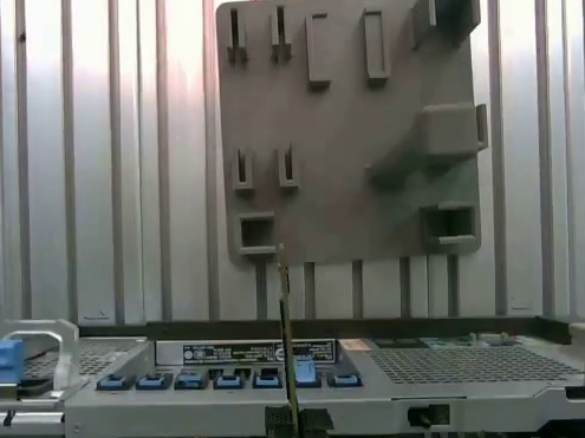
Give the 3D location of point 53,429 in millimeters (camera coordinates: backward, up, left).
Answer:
(-208, -100, 113)

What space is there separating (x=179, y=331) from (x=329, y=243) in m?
0.139

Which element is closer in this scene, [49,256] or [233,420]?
[233,420]

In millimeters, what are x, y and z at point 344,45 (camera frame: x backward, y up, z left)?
(-394, 141, -42)

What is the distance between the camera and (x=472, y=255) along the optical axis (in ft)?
1.290

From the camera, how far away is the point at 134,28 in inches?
15.58

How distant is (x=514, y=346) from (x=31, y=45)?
449mm

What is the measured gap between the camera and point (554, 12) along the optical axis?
41.3 cm

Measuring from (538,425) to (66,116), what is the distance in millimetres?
393

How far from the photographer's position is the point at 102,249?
38.0 centimetres

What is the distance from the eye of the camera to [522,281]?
1.292 ft

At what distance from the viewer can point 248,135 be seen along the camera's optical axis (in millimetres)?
386

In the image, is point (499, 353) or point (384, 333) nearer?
point (499, 353)

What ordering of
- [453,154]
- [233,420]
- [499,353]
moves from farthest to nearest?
[499,353], [453,154], [233,420]

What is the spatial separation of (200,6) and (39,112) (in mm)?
162

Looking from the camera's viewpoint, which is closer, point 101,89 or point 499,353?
point 499,353

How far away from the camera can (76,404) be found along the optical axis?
0.210m

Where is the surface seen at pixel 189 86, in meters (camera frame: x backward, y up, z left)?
(-0.393, 0.110, 0.086)

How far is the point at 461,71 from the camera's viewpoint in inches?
15.64

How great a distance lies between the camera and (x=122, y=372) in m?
0.275

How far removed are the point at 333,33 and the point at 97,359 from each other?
0.308 metres

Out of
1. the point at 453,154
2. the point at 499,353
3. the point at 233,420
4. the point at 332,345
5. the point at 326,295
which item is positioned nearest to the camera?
the point at 233,420

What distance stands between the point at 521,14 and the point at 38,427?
0.459 metres
